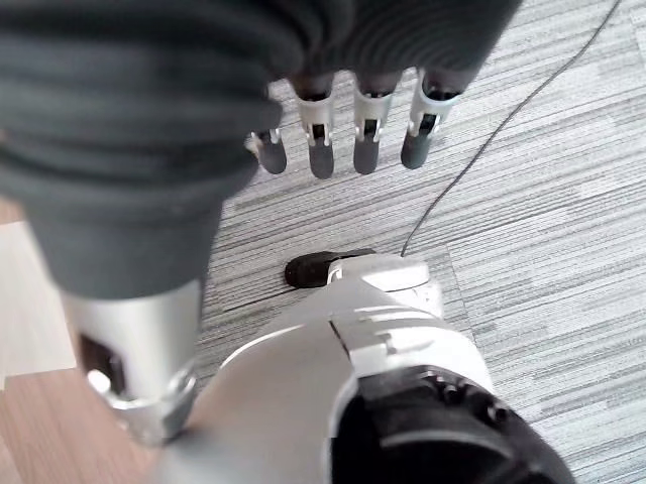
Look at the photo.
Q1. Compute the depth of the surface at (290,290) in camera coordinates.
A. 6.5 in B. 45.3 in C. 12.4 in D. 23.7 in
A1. D

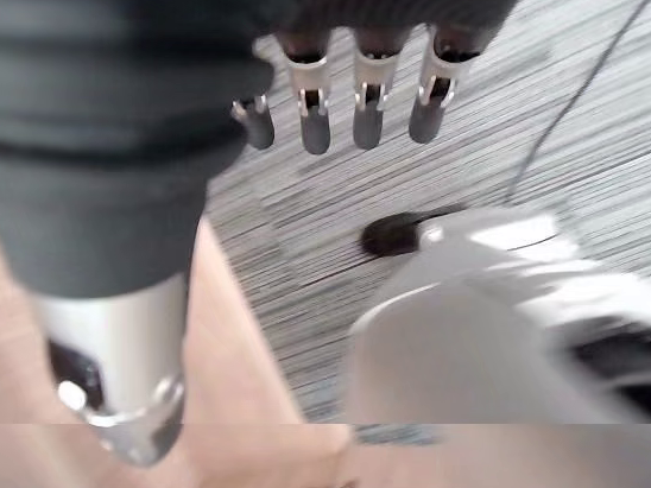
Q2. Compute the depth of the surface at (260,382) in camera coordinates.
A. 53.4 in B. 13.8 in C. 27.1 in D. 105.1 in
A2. C

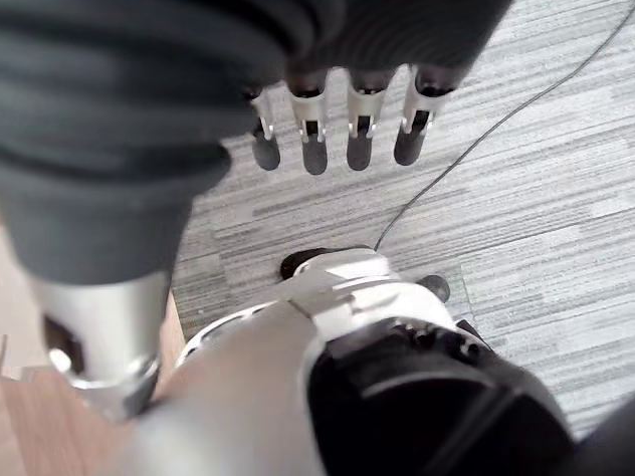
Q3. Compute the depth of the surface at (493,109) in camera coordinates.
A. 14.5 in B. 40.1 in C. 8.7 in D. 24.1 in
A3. D

